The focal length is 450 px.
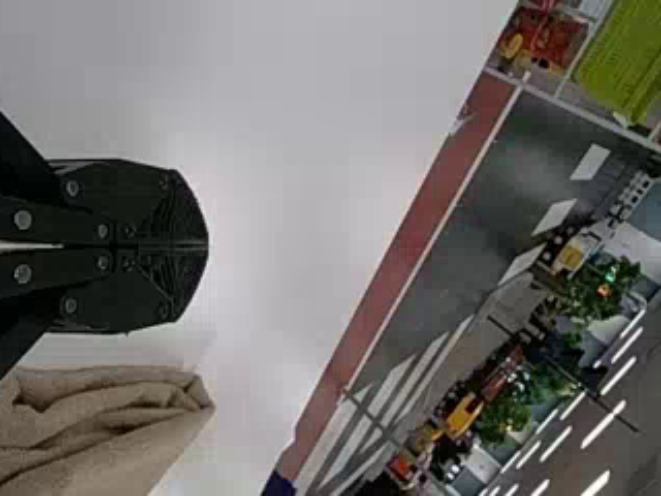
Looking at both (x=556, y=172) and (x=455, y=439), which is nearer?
(x=556, y=172)

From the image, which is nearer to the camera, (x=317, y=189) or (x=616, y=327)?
(x=317, y=189)

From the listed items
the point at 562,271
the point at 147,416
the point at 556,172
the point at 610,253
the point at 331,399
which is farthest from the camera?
the point at 610,253

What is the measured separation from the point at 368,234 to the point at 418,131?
129 mm

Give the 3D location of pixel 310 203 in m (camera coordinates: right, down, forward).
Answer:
(-0.017, -0.040, 0.403)

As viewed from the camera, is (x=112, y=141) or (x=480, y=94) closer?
(x=112, y=141)

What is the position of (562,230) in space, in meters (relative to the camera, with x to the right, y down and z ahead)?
(4.465, -0.338, 8.300)

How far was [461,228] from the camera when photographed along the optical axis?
369.4cm

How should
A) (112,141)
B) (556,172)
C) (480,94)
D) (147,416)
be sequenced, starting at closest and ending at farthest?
1. (112,141)
2. (147,416)
3. (480,94)
4. (556,172)

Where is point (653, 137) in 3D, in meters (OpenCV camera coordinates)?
(0.869, -0.298, 1.140)

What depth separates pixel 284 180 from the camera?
35.8 centimetres

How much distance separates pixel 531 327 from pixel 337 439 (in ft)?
20.59

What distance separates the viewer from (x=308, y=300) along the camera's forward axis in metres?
0.51

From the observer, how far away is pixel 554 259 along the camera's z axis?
8161mm

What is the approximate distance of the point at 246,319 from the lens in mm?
440

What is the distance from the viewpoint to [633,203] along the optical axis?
9637 millimetres

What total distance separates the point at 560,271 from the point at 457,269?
5003mm

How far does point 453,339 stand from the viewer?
6.29 m

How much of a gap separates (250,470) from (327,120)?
0.59 metres

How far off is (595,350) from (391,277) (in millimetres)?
7956

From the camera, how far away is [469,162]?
2.95m

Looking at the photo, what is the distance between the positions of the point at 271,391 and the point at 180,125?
1.365ft

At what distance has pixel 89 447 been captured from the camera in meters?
0.34
